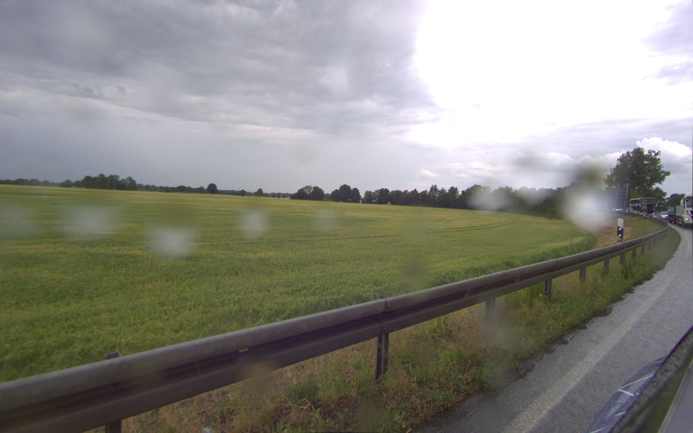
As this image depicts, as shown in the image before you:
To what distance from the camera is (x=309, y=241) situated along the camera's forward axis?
22.3 m

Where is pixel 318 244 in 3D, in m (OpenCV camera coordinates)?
(-1.38, 1.83, 21.50)

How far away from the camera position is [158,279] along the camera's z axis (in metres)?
10.7

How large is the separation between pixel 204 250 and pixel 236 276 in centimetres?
615

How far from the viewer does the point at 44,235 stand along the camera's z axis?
19526 mm

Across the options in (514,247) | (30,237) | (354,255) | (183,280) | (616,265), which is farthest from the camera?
(514,247)

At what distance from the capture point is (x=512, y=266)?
14.8 meters

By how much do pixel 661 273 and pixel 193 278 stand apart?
12649 millimetres

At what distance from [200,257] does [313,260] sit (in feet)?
15.0

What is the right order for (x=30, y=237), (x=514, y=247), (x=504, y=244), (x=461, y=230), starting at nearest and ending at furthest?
(x=30, y=237)
(x=514, y=247)
(x=504, y=244)
(x=461, y=230)

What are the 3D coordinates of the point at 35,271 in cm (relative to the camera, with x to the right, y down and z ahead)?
(-919, 170, 1077)

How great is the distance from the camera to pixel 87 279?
33.8 ft

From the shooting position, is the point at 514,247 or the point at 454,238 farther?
the point at 454,238

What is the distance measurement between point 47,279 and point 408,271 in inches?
432

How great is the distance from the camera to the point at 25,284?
9359 mm

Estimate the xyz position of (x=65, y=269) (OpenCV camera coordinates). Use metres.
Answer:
(-8.57, 1.69, 11.13)

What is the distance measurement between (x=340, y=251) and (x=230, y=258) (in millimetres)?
6250

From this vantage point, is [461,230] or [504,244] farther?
[461,230]

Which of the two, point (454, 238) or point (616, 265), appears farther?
point (454, 238)

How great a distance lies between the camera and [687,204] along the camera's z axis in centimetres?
3750

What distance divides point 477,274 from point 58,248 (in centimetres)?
1732

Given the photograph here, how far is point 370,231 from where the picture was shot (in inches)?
1285

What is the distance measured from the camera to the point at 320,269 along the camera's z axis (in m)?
13.3
